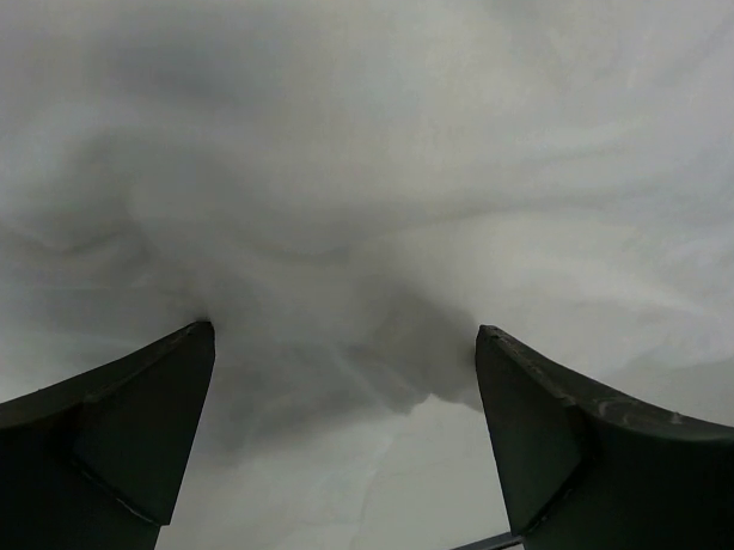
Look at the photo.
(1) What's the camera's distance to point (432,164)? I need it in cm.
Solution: Looks like 14.2 centimeters.
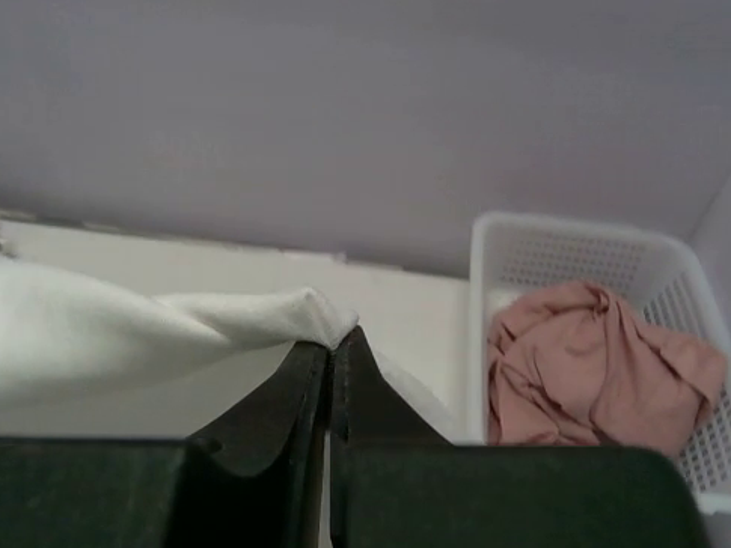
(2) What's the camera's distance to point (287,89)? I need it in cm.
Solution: Looks like 65.7 centimeters.
